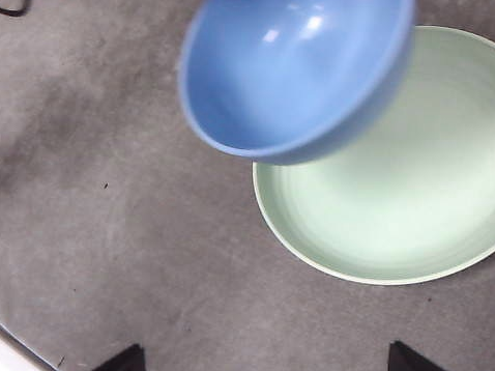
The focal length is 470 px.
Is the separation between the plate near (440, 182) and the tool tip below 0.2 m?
No.
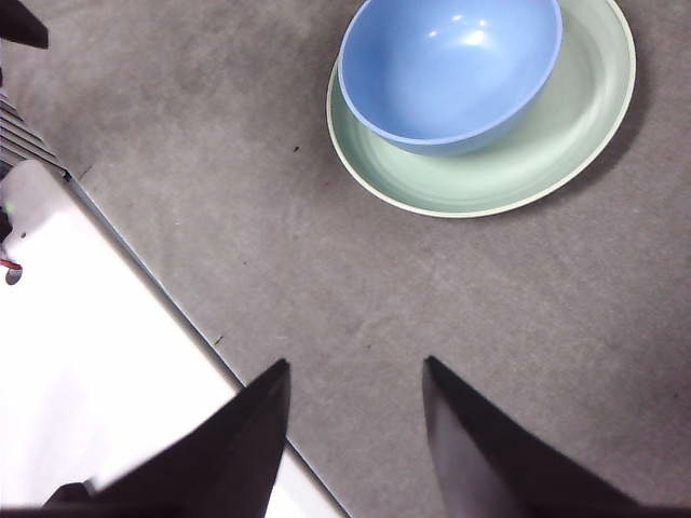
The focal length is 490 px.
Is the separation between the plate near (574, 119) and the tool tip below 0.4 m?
Yes.
